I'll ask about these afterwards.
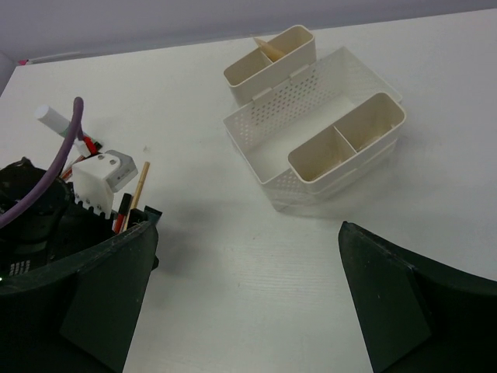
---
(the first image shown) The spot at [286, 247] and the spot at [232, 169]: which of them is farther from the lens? the spot at [232, 169]
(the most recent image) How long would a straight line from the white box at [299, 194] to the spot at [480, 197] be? approximately 23.2 centimetres
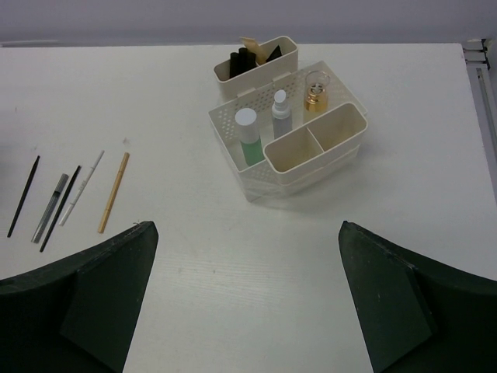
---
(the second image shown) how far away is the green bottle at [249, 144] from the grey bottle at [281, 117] approximately 6.3 centimetres
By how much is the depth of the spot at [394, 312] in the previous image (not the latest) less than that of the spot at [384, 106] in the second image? 44.2 centimetres
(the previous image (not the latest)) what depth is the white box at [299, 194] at approximately 37.7 centimetres
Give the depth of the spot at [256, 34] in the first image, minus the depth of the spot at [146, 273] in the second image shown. 49.9 centimetres
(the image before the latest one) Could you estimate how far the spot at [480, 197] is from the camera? approximately 38.4 centimetres
